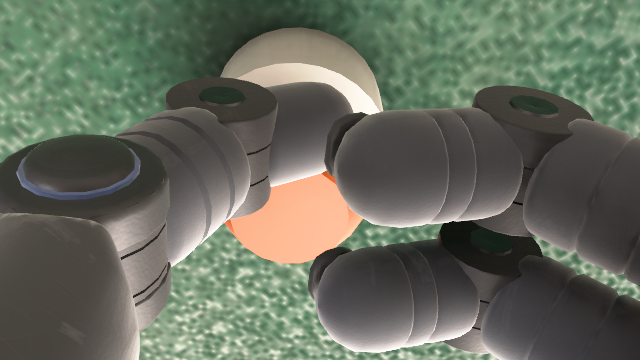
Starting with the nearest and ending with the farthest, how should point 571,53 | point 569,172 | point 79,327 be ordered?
point 79,327 → point 569,172 → point 571,53

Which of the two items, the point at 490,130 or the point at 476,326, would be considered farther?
the point at 476,326

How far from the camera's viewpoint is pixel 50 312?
7.0 cm

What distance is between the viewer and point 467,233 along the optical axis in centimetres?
12.5

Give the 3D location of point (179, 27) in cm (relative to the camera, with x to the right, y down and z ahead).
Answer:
(-6.0, -6.5, 25.6)

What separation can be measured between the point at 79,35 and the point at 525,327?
223mm

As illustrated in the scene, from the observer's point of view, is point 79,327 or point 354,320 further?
point 354,320

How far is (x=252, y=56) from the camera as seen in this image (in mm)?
236

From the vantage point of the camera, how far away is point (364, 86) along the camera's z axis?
0.755ft

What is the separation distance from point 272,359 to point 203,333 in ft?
0.15

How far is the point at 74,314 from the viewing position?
0.07m

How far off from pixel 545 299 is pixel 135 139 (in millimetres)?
81

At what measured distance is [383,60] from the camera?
26.4 centimetres

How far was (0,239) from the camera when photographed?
78mm

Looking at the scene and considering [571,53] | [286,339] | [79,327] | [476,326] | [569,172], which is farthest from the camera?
[286,339]

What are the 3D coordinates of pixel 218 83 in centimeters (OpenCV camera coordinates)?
(-2.3, -2.2, 13.6)

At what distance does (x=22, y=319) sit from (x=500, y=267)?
0.08 meters

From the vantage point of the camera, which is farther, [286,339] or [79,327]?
[286,339]

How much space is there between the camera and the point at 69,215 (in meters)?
0.09

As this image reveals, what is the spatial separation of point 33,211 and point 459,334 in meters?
0.08

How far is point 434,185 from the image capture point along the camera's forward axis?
0.316 feet

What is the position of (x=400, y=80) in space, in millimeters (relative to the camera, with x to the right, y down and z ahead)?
(36, -45, 268)
